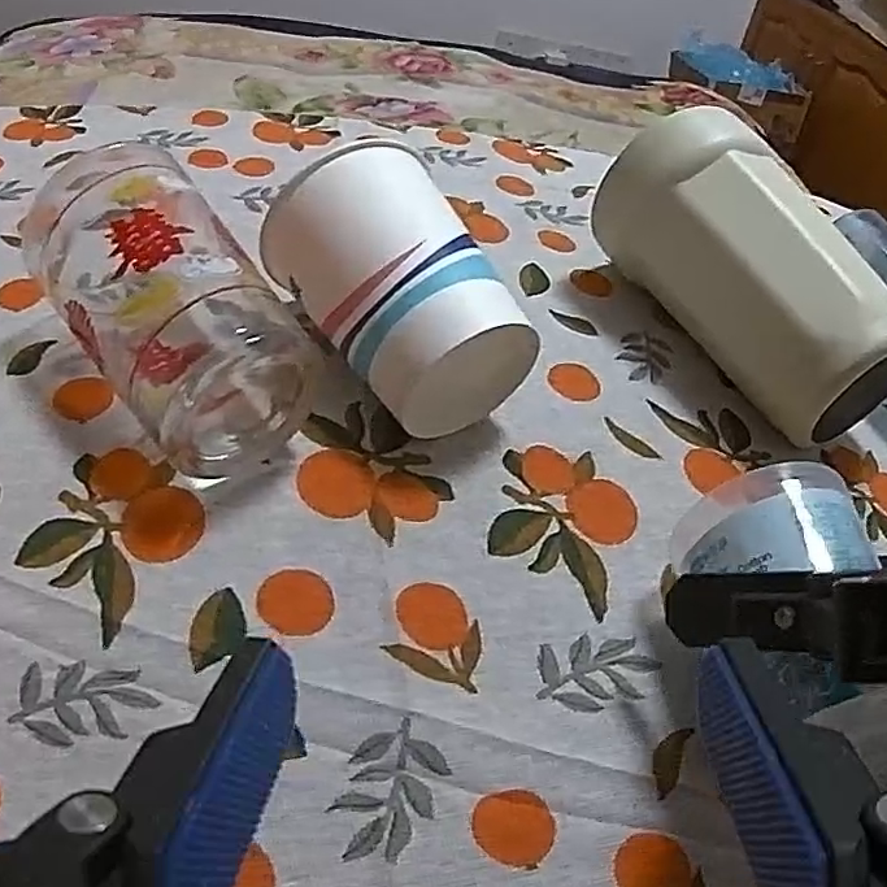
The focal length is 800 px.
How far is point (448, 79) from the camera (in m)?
1.244
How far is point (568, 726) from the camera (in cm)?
20.1
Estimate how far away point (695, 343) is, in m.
0.345
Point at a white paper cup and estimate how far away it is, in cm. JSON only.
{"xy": [360, 233], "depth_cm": 24.0}
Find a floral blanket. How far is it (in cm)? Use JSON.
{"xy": [114, 57], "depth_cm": 100.6}
